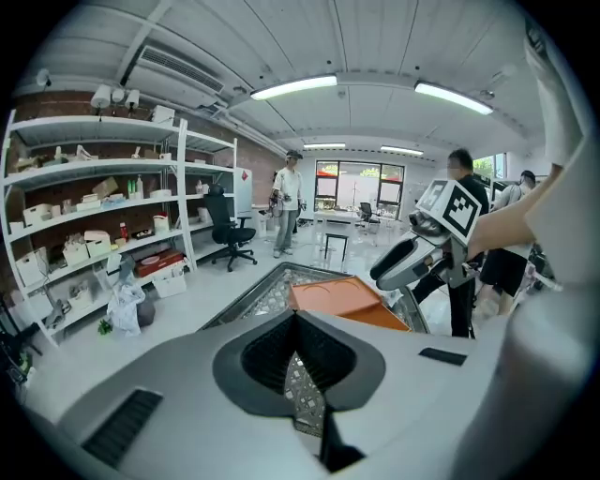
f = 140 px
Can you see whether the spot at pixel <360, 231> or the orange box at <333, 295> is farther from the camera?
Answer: spot at pixel <360, 231>
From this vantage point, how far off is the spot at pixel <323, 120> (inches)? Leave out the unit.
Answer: 104
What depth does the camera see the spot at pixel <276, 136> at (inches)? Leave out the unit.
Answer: 137
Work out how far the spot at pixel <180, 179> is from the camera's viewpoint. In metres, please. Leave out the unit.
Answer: 1.33
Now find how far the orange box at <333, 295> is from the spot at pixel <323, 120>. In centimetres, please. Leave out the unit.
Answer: 373
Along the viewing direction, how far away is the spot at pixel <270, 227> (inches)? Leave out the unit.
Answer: 155
